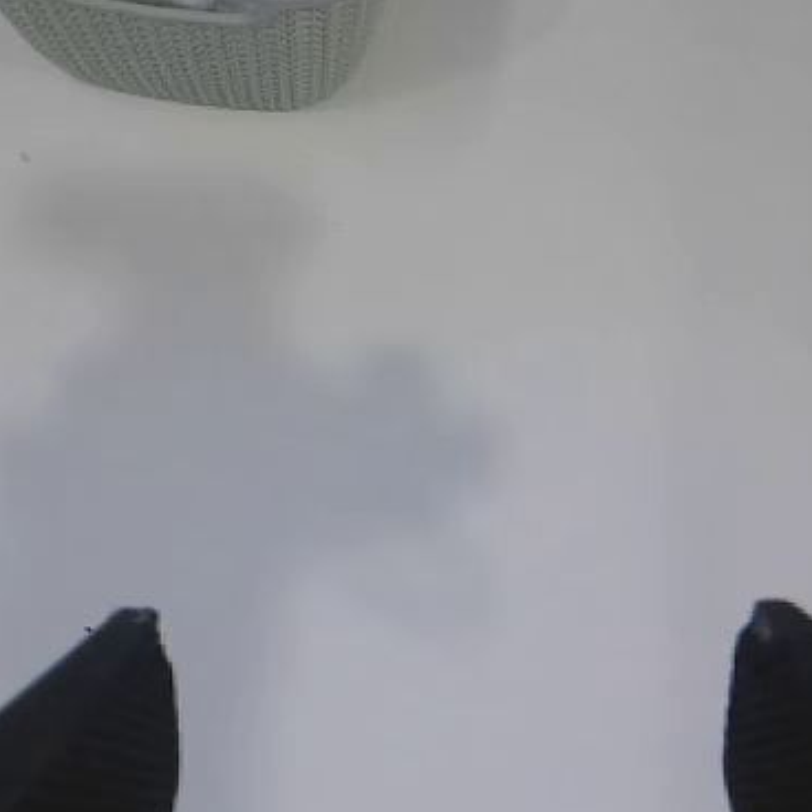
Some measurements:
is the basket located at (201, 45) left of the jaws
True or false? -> true
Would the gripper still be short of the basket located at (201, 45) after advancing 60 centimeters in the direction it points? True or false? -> false
